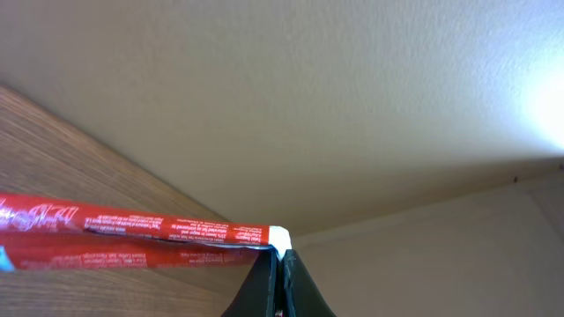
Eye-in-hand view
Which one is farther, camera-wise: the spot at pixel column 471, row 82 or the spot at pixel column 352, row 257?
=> the spot at pixel column 352, row 257
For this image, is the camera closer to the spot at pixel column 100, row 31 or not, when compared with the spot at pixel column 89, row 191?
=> yes
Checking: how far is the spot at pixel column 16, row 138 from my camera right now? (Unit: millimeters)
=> 226 millimetres
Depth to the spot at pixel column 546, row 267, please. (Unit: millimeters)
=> 582 millimetres
